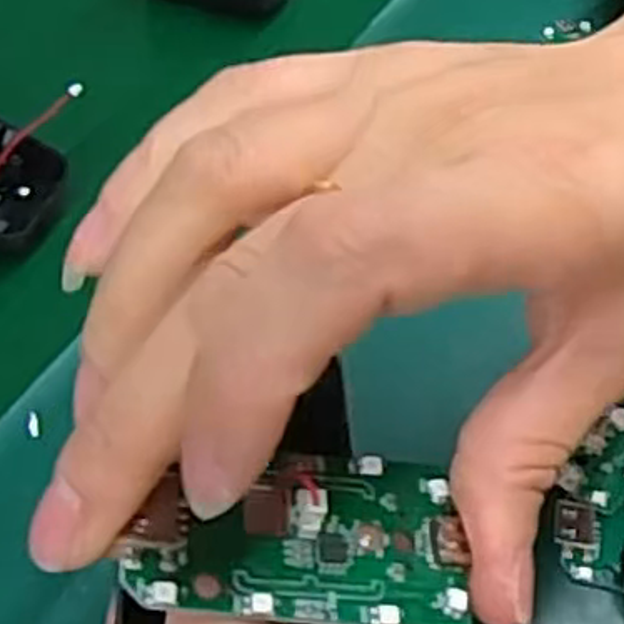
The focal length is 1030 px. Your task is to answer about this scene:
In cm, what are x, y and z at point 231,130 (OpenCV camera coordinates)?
(-1.3, -2.9, 16.4)

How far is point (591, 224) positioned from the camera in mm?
155

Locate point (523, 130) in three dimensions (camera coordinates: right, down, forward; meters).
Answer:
(0.033, -0.028, 0.159)

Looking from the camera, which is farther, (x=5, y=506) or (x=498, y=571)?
(x=5, y=506)

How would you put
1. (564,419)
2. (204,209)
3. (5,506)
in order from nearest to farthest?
(204,209) → (564,419) → (5,506)

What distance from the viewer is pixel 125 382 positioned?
159mm

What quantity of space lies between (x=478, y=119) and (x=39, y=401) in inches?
8.07

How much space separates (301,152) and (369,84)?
0.082 feet

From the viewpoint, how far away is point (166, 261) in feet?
0.54

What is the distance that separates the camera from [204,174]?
16.0 cm

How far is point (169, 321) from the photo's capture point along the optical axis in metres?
0.16

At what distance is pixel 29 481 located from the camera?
0.31m

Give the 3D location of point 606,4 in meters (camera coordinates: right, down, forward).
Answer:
(0.131, -0.137, 0.444)

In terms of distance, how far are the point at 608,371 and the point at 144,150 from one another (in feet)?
0.30

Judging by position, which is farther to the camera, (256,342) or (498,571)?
(498,571)

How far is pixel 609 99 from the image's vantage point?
173 mm

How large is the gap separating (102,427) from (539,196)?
0.242 ft

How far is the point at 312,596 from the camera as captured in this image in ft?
0.57

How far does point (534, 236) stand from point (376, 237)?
0.03m

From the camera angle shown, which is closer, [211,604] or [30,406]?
[211,604]

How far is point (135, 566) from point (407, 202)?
7.2cm

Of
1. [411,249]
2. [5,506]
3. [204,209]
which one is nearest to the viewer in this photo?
[411,249]

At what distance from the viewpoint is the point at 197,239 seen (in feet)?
0.54
